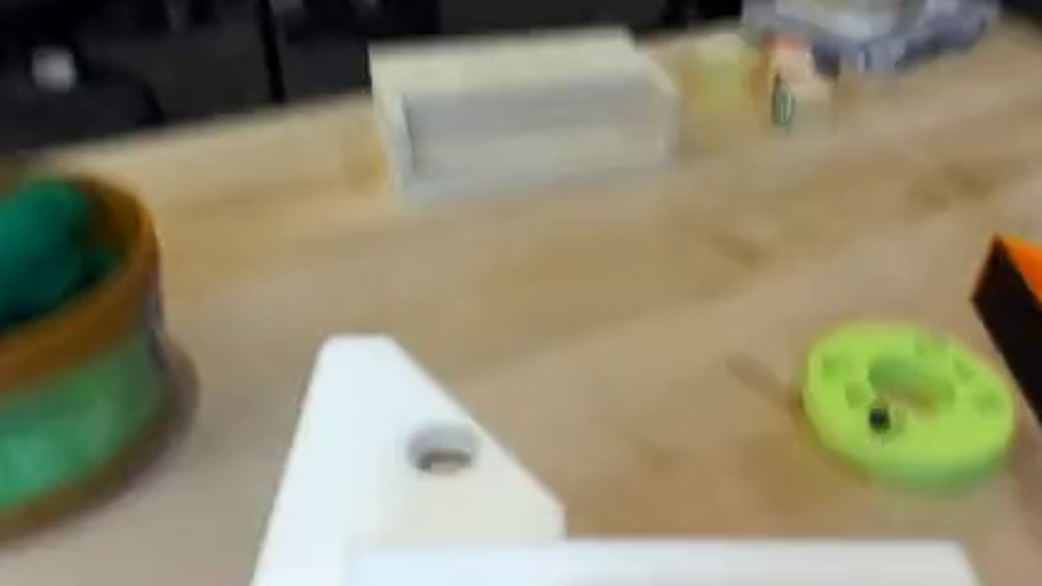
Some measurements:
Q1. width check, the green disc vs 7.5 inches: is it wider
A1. No

